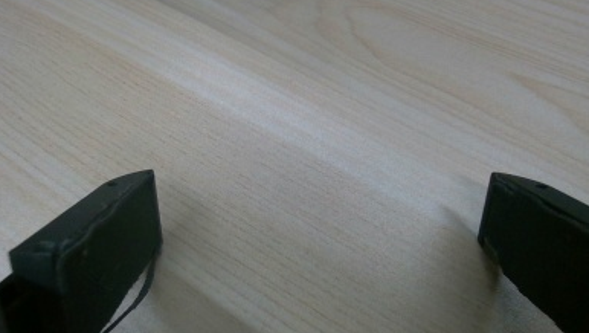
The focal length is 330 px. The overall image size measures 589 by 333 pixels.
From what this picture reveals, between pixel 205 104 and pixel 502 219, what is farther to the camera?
pixel 205 104

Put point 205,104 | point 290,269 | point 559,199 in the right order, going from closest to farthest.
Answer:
point 559,199 → point 290,269 → point 205,104

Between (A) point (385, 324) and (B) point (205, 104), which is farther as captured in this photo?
(B) point (205, 104)

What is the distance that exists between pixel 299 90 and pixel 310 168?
0.106 ft

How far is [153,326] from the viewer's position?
8.9 cm

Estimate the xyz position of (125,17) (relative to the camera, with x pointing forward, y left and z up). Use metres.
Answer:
(0.140, 0.073, 0.064)

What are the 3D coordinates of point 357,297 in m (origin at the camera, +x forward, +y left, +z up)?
(0.093, -0.018, -0.036)

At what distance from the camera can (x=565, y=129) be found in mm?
118

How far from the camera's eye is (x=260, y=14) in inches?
5.55

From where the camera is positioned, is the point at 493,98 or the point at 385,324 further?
the point at 493,98

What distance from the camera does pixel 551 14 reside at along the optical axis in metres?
0.14

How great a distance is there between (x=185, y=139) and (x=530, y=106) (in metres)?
0.12

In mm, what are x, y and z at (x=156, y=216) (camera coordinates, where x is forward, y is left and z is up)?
(81, 34, -12)

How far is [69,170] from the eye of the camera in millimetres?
109

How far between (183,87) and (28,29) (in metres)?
0.08

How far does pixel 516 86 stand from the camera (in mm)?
126

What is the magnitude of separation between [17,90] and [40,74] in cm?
1.0

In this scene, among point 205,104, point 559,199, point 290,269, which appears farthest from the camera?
point 205,104

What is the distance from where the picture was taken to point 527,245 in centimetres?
7.4

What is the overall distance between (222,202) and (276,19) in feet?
0.27

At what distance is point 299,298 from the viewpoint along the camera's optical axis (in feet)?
0.30

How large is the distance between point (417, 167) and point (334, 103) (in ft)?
0.12

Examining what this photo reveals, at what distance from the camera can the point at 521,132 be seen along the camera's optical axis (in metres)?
0.12
